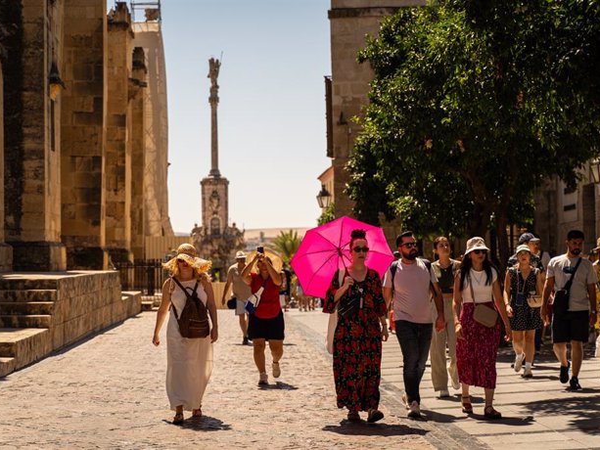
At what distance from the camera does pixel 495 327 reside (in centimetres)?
1043

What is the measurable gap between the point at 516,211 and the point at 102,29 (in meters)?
12.2

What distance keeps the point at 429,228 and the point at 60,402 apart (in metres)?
16.6

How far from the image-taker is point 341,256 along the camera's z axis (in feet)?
37.3

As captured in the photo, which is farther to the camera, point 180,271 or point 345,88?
point 345,88

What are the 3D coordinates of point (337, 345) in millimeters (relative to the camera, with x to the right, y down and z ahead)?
(321, 1043, 10117)

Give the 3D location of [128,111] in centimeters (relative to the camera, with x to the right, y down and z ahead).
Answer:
(-532, -354, 3644)

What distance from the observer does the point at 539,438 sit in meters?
8.77

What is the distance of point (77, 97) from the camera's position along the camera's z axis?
29.9m

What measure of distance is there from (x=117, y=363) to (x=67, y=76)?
15.3 metres

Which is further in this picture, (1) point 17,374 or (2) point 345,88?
(2) point 345,88

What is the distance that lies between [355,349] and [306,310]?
104 feet

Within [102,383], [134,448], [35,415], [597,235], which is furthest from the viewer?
[597,235]

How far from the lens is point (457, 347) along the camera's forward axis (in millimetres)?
10571

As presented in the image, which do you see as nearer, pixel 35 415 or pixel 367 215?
pixel 35 415

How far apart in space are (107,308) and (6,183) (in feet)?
11.1

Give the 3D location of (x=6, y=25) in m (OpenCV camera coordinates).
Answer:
(-5.75, -3.90, 22.97)

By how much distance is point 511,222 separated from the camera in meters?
24.3

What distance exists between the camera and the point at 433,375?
469 inches

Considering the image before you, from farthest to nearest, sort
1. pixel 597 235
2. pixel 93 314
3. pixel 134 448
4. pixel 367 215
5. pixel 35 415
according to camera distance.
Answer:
1. pixel 367 215
2. pixel 597 235
3. pixel 93 314
4. pixel 35 415
5. pixel 134 448

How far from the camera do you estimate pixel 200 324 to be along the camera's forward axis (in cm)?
1037

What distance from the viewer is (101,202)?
29.6 metres

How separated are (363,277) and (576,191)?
23.1 meters
